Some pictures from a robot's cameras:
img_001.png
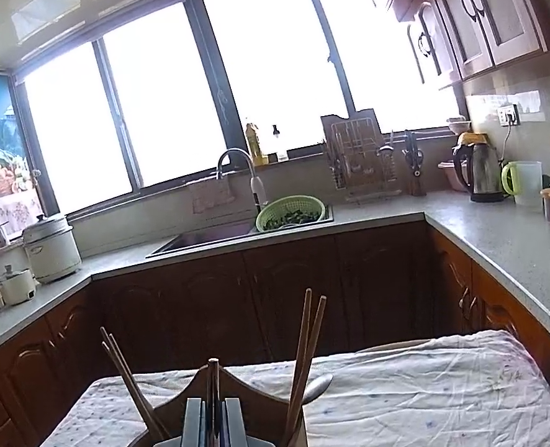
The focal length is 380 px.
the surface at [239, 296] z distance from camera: 1.50m
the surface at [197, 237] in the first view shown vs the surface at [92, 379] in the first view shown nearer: the surface at [92, 379] in the first view shown
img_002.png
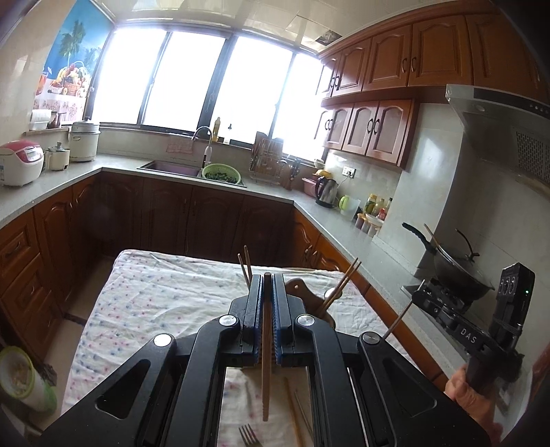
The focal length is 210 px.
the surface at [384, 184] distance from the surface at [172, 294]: 1.49m
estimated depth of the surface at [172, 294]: 0.46m
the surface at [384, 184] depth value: 1.36m
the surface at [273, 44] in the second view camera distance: 1.59m
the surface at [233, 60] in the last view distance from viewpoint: 1.64m
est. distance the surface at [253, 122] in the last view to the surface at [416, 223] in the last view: 1.71m
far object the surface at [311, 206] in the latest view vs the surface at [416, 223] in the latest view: the surface at [311, 206] in the latest view
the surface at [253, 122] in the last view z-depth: 1.93m
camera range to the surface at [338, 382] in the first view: 0.53m
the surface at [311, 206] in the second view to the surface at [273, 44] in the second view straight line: 1.74m
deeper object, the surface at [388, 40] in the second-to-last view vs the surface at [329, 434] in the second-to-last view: the surface at [388, 40] in the second-to-last view
